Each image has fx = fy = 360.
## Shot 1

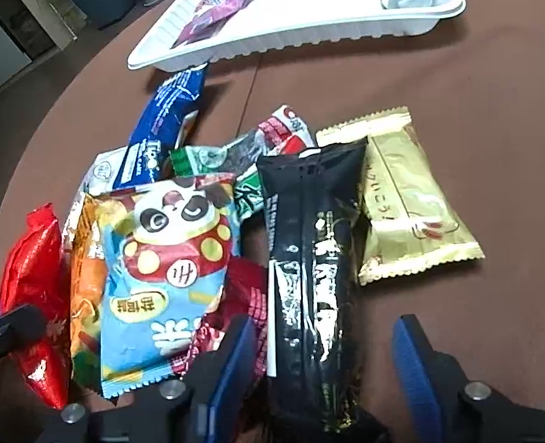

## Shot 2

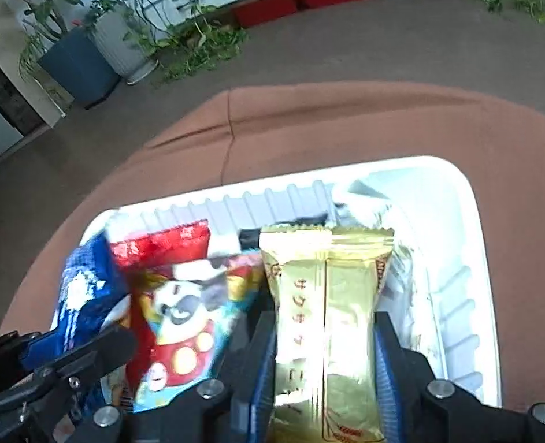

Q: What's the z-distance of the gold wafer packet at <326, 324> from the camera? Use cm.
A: Roughly 10.8 cm
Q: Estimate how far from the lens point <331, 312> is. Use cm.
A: Roughly 11.1 cm
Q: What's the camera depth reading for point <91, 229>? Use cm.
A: Roughly 26.2 cm
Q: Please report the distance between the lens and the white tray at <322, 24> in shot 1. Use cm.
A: Roughly 22.6 cm
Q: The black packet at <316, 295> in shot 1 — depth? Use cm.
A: Roughly 11.2 cm
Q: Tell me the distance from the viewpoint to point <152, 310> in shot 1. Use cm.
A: Roughly 13.7 cm
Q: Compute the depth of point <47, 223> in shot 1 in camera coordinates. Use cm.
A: Roughly 17.7 cm
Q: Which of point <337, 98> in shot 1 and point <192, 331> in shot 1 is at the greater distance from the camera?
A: Point <337, 98> in shot 1
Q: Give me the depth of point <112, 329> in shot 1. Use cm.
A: Roughly 13.5 cm
